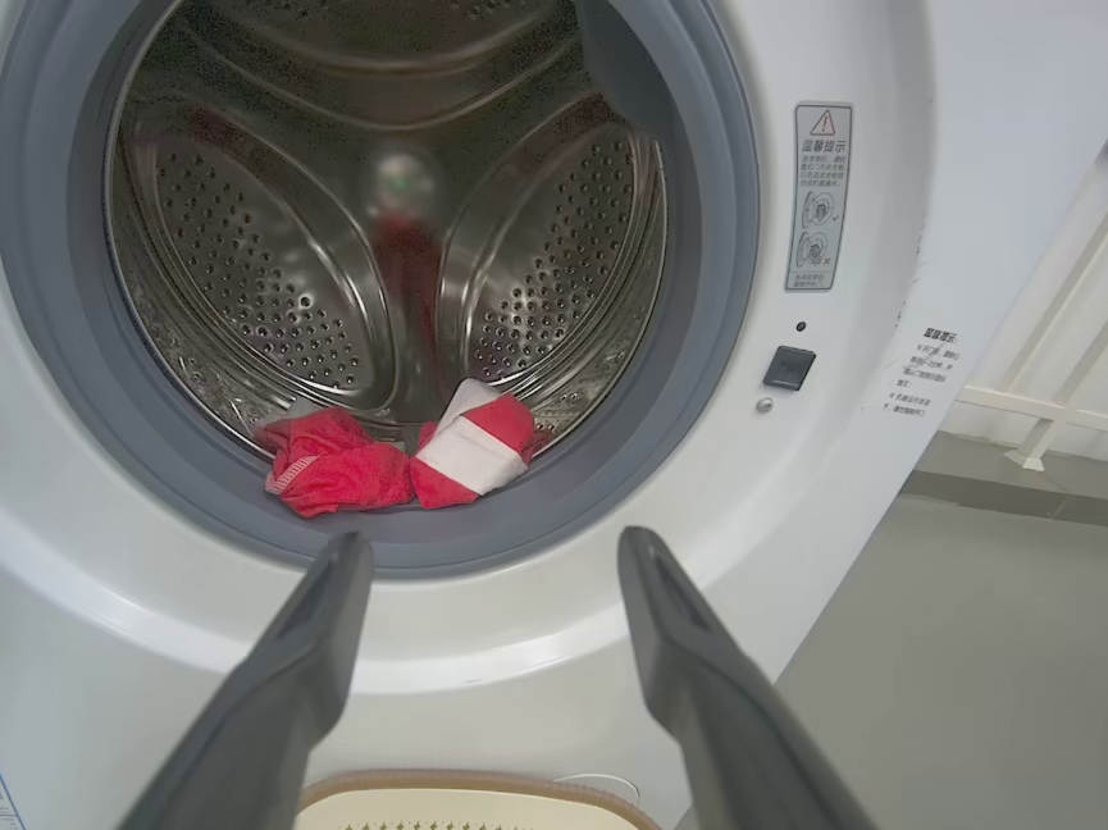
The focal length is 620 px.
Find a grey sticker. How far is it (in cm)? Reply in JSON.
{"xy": [819, 117], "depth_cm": 26.4}
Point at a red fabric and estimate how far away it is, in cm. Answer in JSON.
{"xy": [334, 471], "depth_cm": 37.9}
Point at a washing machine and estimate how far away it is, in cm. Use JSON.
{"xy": [85, 228], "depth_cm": 27.2}
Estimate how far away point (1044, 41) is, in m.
0.239
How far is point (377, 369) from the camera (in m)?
0.685
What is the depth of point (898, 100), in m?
0.257
